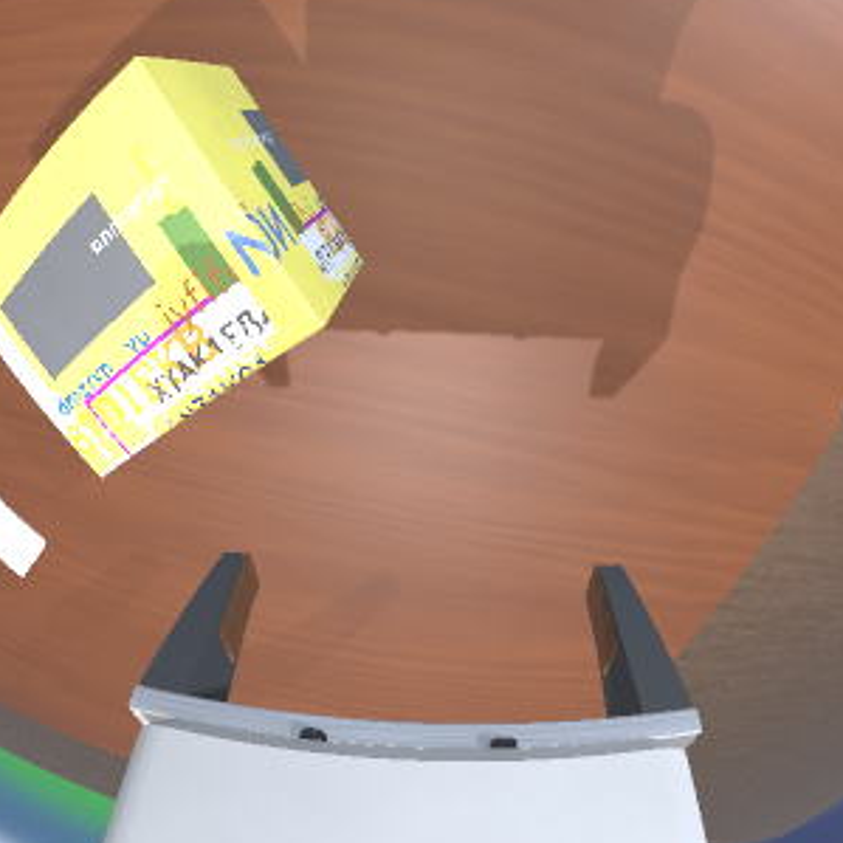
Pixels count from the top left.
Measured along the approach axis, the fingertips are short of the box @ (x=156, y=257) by 0.8 centimetres.
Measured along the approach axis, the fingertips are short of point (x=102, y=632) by 5.6 centimetres.
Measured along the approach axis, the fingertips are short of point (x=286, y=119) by 5.9 centimetres.
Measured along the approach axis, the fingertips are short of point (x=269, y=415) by 5.8 centimetres.
